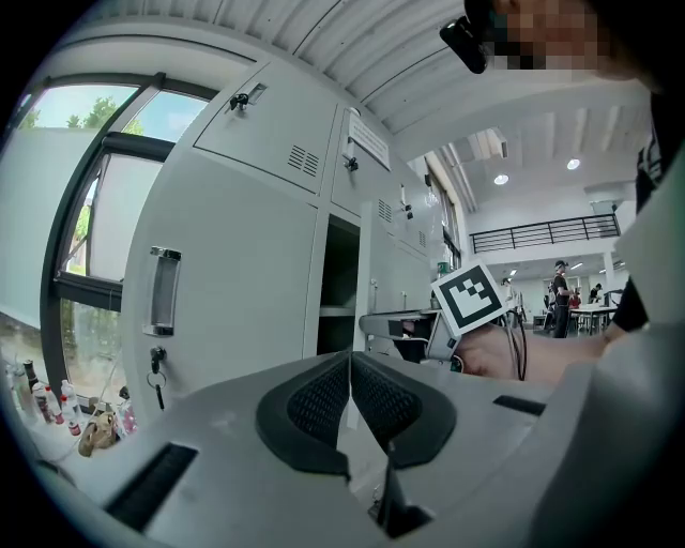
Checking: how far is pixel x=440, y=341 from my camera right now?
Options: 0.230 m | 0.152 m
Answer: 0.152 m
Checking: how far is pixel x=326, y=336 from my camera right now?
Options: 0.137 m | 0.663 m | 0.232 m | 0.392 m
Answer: 0.663 m
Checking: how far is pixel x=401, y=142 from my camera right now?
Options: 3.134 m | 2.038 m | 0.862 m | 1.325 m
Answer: 1.325 m
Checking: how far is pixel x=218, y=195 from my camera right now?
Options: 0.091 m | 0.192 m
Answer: 0.192 m
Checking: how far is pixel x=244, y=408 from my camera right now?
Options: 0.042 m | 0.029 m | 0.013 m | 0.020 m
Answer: 0.042 m
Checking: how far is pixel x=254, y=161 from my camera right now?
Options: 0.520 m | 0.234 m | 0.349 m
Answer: 0.234 m
